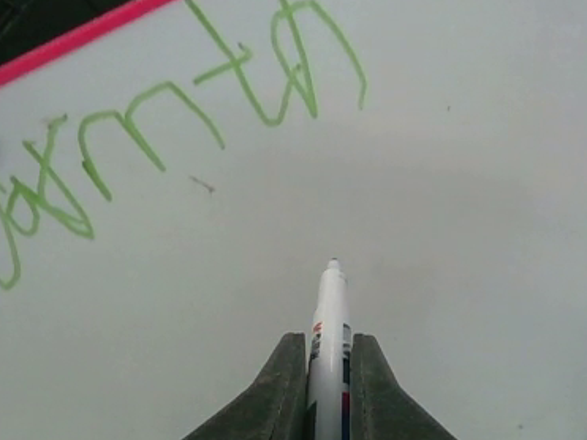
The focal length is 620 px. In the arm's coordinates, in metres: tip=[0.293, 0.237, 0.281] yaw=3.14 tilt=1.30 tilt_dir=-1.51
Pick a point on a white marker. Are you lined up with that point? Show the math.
White marker: pixel (333, 336)
Spot straight below the gripper: (334, 350)
Offset right in the picture ≈ 0.002 m
Offset up in the picture ≈ 0.001 m
Picture right, in the arm's axes = (cos(yaw), sin(yaw)) = (cos(3.14), sin(3.14)) = (-1.000, 0.002)
Picture up, in the arm's axes = (-sin(yaw), cos(yaw)) = (-0.002, -1.000)
Move = offset right * picture right + offset up * picture up = 0.002 * (-1.000, 0.002) + 0.001 * (-0.002, -1.000) = (-0.002, -0.001) m
New position = tip + move = (0.293, 0.237) + (-0.002, -0.001) = (0.291, 0.236) m
Distance to move = sqrt((-0.002)^2 + (-0.001)^2) = 0.002 m
Lined up (within 0.02 m)? 0.002 < 0.02, so yes
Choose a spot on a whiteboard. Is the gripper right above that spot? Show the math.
Whiteboard: pixel (491, 98)
Spot straight below the gripper: (334, 350)
Offset right in the picture ≈ 0.047 m
Offset up in the picture ≈ 0.126 m
Picture right, in the arm's axes = (cos(yaw), sin(yaw)) = (cos(3.14), sin(3.14)) = (-1.000, 0.002)
Picture up, in the arm's axes = (-sin(yaw), cos(yaw)) = (-0.002, -1.000)
Move = offset right * picture right + offset up * picture up = 0.047 * (-1.000, 0.002) + 0.126 * (-0.002, -1.000) = (-0.047, -0.126) m
New position = tip + move = (0.293, 0.237) + (-0.047, -0.126) = (0.246, 0.111) m
Distance to move = sqrt((-0.047)^2 + (-0.126)^2) = 0.134 m
Lined up (within 0.02 m)? 0.134 >= 0.02, so no
